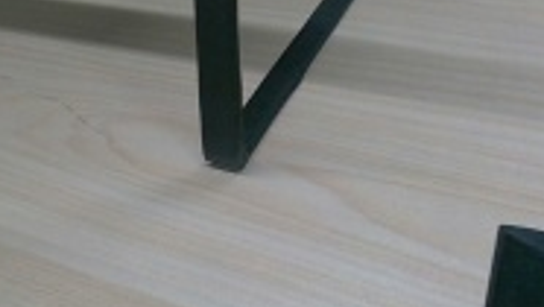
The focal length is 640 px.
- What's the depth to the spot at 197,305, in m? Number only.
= 0.155
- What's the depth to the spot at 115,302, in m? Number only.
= 0.155
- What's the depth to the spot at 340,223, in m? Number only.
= 0.183
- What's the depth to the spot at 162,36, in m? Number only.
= 0.285
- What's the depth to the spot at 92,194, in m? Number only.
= 0.190
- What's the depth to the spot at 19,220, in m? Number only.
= 0.179
